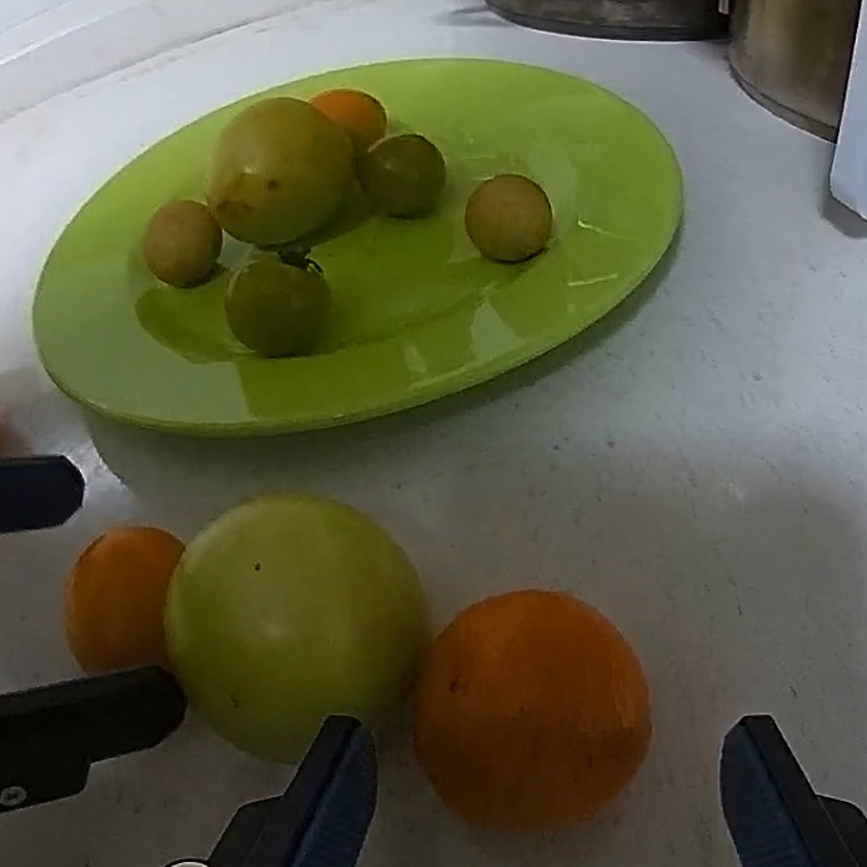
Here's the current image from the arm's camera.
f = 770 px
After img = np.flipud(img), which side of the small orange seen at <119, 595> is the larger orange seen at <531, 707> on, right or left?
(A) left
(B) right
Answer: B
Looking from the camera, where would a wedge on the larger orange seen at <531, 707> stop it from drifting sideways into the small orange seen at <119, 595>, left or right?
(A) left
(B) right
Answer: A
